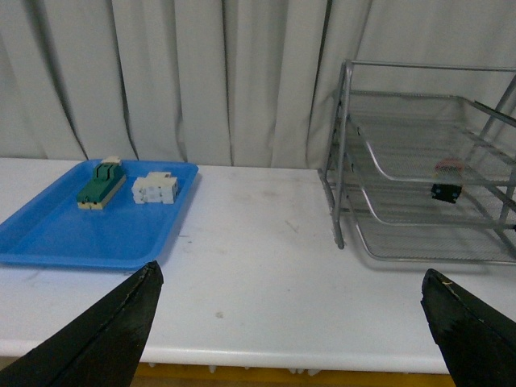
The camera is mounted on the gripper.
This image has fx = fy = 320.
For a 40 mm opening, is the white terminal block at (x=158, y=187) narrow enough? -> no
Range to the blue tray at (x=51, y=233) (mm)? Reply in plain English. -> 528 mm from the camera.
